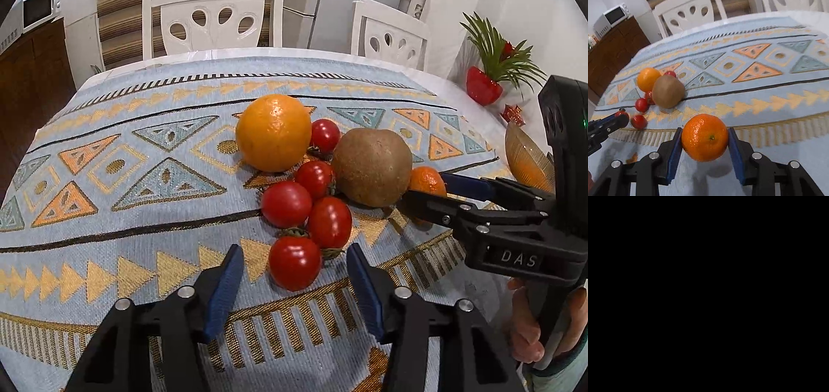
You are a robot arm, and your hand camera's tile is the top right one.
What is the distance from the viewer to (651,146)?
0.618 feet

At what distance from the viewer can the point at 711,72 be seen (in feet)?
0.808

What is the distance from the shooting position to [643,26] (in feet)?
5.376

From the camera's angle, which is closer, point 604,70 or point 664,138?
point 664,138

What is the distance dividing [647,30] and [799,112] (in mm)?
2169

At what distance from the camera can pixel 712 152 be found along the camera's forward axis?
0.098 metres

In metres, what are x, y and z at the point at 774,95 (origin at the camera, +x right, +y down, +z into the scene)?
(0.094, -0.004, 0.171)

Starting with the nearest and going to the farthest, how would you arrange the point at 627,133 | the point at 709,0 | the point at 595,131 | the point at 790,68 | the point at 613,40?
the point at 595,131
the point at 790,68
the point at 627,133
the point at 709,0
the point at 613,40

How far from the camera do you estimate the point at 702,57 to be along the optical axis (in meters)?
0.285

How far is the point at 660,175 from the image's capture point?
0.209 feet

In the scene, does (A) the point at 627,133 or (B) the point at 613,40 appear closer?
(A) the point at 627,133

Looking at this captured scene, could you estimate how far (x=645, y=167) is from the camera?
6.3 centimetres

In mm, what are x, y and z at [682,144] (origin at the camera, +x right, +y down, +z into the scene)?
(-23, 40, 107)

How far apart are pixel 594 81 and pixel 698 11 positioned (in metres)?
1.119

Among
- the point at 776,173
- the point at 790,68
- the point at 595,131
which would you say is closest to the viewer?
the point at 776,173

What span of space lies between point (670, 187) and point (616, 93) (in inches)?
14.21

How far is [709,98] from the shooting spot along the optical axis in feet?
0.689

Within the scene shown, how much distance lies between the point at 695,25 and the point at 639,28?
4.515 ft

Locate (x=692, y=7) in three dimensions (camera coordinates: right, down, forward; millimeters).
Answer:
(-79, -475, 570)

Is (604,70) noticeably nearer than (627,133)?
No

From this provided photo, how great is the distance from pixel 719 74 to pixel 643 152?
190 millimetres

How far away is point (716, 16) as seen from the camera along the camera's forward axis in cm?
58.8

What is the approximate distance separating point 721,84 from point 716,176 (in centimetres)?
14.2
